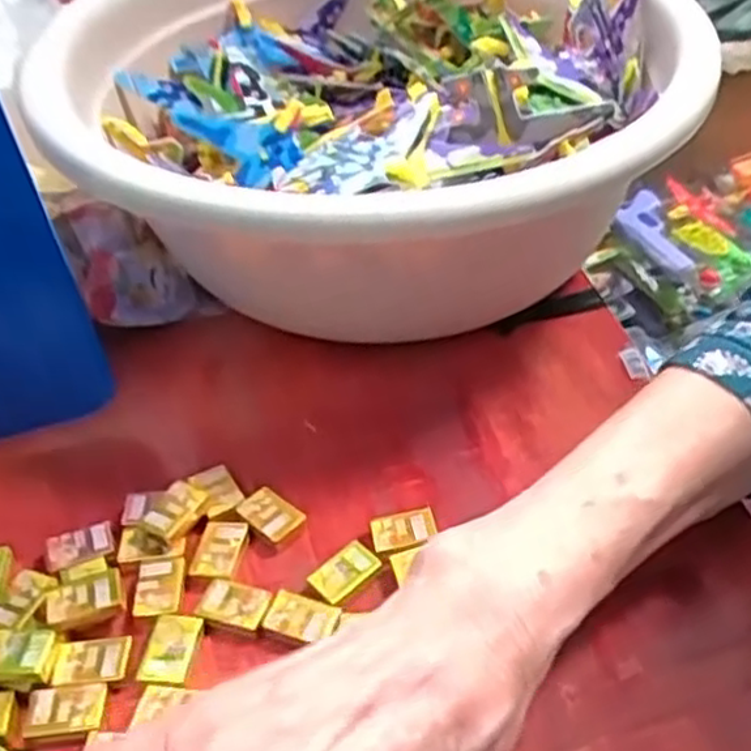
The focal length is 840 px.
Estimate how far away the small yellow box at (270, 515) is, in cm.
34.3
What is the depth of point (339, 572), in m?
0.323
